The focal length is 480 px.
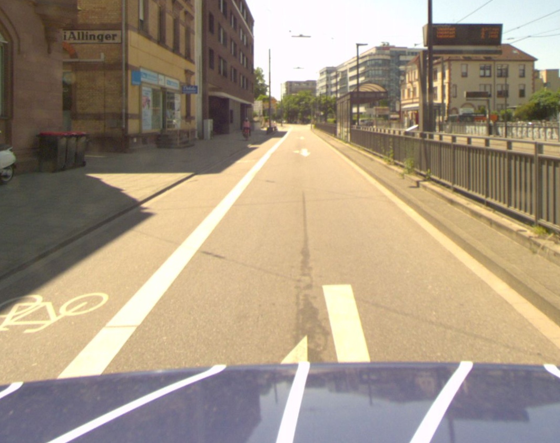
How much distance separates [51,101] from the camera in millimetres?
13651

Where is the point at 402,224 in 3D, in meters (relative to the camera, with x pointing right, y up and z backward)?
(1.87, -0.03, -7.35)

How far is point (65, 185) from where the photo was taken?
11572mm

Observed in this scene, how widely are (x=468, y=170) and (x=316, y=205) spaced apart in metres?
3.00

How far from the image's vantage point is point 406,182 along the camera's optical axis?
10.1 metres

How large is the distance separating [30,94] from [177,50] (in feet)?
54.4

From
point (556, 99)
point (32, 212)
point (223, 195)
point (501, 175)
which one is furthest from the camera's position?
point (556, 99)

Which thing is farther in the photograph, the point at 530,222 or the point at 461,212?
the point at 461,212

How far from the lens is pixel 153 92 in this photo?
23.4 metres

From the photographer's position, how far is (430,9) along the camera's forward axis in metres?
8.86

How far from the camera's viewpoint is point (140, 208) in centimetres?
931

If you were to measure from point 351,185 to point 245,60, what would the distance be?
54186 mm

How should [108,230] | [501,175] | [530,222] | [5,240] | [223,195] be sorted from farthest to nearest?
1. [223,195]
2. [108,230]
3. [5,240]
4. [501,175]
5. [530,222]

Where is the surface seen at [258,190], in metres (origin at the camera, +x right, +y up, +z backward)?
(-0.47, 0.75, -11.15)

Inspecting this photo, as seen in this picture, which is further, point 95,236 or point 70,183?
point 70,183

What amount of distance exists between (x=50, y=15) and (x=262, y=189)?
772 centimetres

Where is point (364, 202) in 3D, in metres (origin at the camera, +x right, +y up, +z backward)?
(1.62, 0.38, -9.17)

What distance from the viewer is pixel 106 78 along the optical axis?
19.8 meters

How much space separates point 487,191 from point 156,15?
69.6 feet

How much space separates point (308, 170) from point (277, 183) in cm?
290

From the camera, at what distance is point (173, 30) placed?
1028 inches

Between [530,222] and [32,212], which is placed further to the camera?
[32,212]

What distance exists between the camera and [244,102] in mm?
62981
